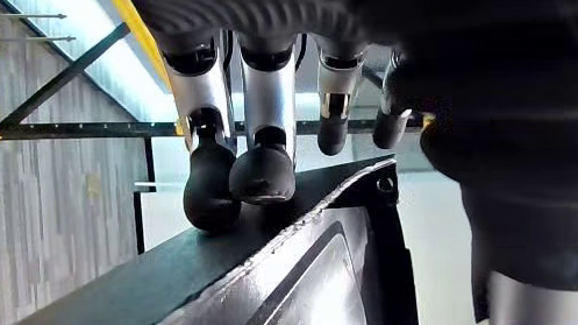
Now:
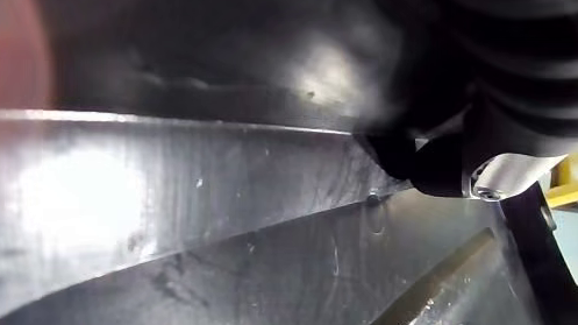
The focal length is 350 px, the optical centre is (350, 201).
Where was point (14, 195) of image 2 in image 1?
out of view
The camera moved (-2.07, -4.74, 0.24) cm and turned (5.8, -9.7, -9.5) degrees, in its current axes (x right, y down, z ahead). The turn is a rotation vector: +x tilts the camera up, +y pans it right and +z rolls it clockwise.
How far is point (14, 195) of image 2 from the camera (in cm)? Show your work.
Match in image 1: out of view, so can't triangulate
Depth by eye ≈ 4.2 cm
